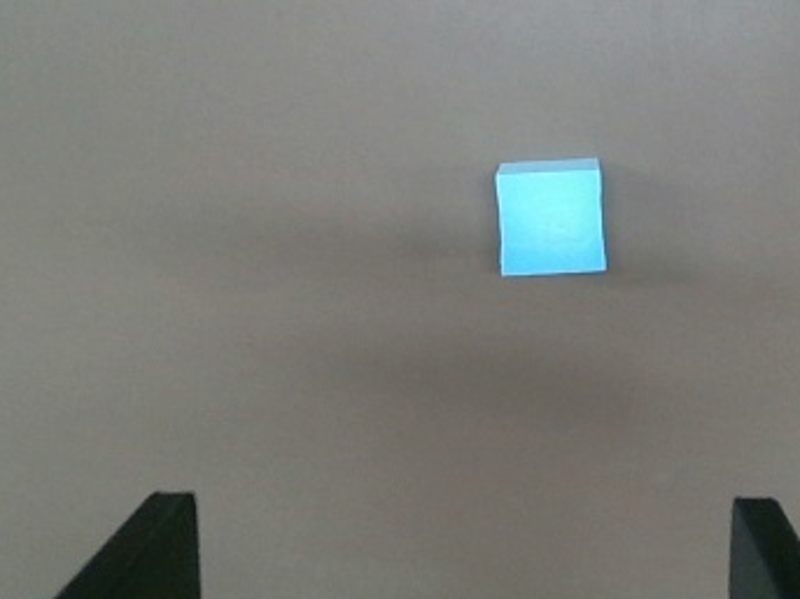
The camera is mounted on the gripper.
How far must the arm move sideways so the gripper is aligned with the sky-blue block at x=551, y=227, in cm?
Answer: 2.5 centimetres to the right, roughly.
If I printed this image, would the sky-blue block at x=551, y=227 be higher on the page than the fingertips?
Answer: Yes.
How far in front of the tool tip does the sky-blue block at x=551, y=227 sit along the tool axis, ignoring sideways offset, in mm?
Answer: 365 millimetres from the fingertips.
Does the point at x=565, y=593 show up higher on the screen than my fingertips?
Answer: No.
